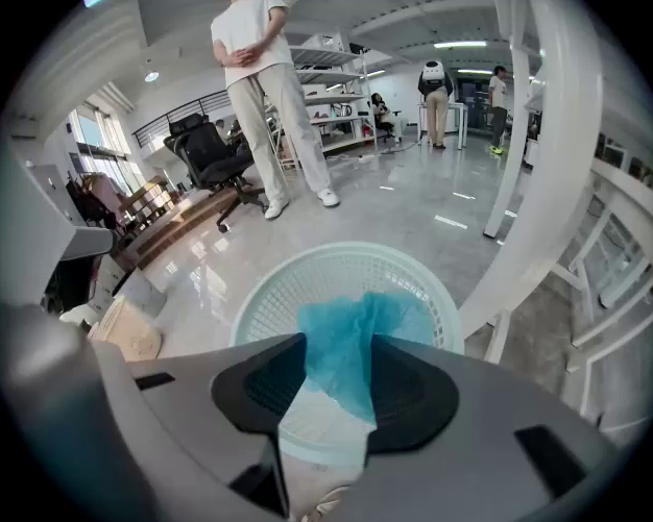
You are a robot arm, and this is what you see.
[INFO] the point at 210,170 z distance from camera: 0.83 metres.
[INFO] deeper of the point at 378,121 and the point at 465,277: The point at 378,121.
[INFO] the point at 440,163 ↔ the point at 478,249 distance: 1.44 metres.
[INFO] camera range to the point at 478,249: 0.47 metres.
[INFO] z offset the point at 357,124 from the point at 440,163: 1.40 metres.
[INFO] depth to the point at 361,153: 2.14 metres.
